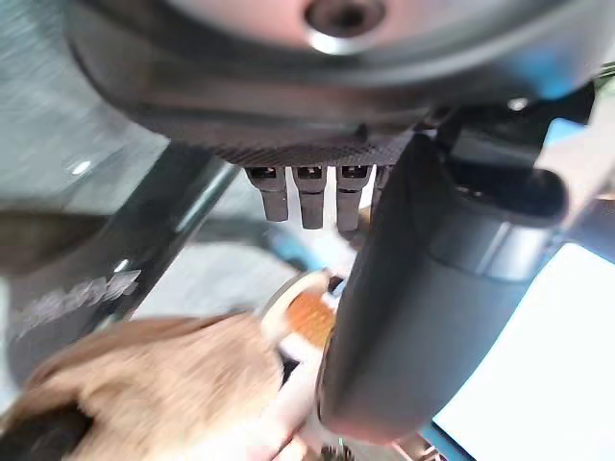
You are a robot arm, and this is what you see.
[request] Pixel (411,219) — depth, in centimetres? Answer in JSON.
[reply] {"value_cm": 6.1}
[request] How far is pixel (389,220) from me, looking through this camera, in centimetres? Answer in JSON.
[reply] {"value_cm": 6.7}
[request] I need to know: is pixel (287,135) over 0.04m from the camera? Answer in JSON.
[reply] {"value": true}
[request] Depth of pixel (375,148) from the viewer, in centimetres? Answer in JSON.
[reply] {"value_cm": 6.9}
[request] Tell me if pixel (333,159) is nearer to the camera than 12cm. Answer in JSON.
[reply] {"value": true}
